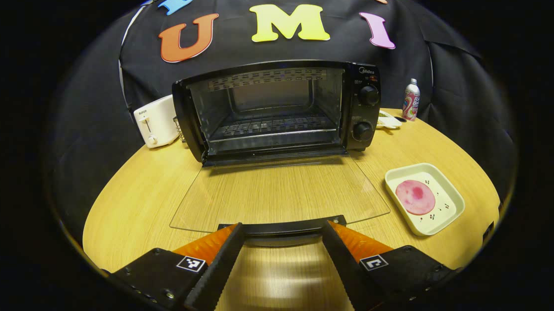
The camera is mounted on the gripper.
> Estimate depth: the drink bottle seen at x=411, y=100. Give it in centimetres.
roughly 35.0 centimetres
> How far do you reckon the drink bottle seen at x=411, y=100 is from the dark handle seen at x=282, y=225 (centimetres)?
roughly 56.4 centimetres
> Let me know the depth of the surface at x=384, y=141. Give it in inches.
roughly 11.6 inches
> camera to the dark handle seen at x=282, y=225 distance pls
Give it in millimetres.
roughly 145 millimetres
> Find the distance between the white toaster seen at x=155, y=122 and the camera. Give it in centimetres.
roughly 34.0 centimetres
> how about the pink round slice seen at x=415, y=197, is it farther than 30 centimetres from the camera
no
